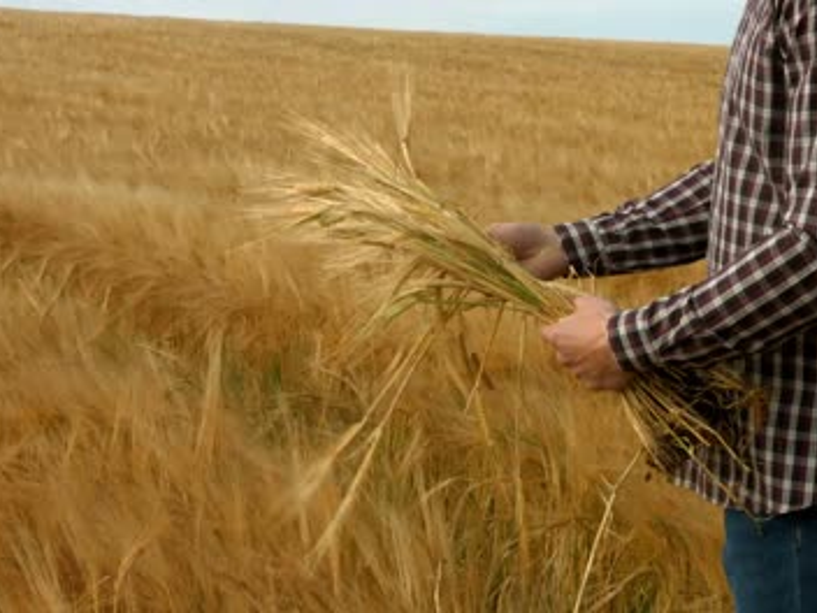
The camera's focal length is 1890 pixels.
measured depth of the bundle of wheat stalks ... 2.36 m
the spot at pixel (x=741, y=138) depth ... 2.18 m
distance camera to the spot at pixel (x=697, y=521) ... 2.86 m
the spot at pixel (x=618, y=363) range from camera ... 2.18 m
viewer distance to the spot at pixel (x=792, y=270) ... 2.02 m
